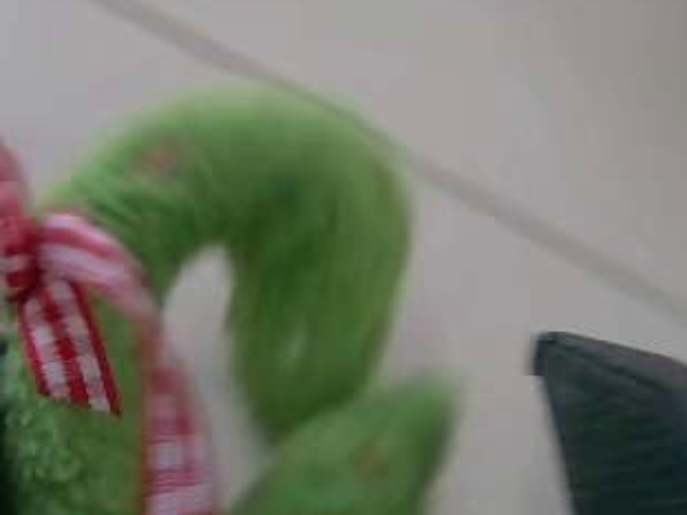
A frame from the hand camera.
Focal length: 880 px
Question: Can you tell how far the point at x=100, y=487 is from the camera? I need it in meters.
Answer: 0.073m

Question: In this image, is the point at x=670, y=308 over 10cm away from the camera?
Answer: Yes

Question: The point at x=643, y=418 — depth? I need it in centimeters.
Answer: 8.2cm

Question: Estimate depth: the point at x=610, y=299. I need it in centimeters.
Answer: 19.1cm

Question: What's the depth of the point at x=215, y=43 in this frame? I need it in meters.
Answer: 0.204m

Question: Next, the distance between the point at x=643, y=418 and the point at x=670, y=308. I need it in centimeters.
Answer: 12.2cm

